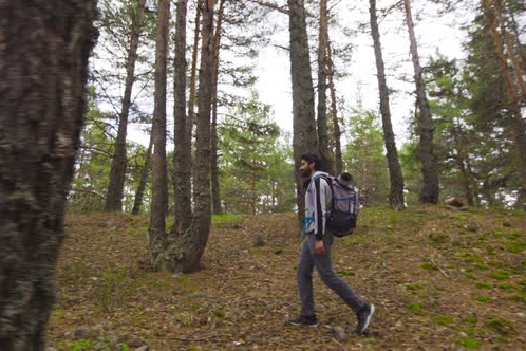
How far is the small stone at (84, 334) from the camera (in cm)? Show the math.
Opposite edges: (73, 334), (92, 333)
Actual size ≈ 20.5 cm
Size in the image = √((92 - 73)² + (334 - 333)²) = 19 px
Focal length ≈ 330 px
Depth = focal length × actual size / size in the image = 330 × 20.5 / 19 = 356.1 cm
